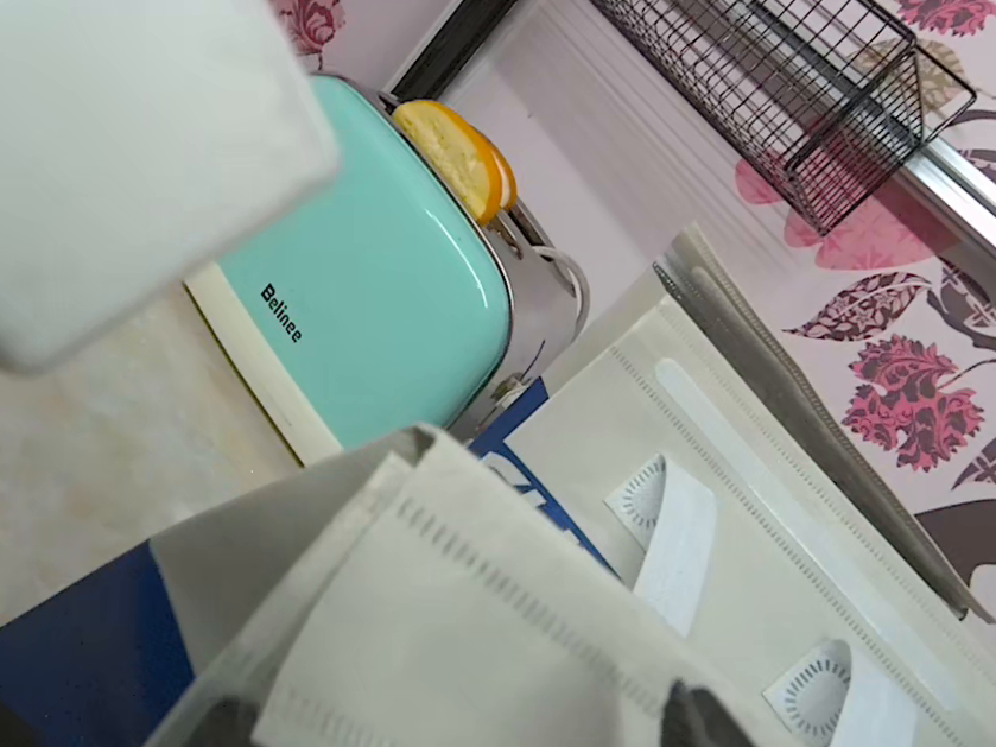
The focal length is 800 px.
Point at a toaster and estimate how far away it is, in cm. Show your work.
Pixel: (388, 312)
Edges: (273, 421), (453, 195)
Size in the image = sqrt((453 - 273)**2 + (421 - 195)**2) = 289 px
Actual size ~ 18.8 cm
Distance from the camera = focal length * actual size / size in the image = 800 * 18.8 / 289 = 52.0 cm
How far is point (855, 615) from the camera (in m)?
0.295
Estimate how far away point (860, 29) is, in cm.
58.6
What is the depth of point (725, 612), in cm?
30.2
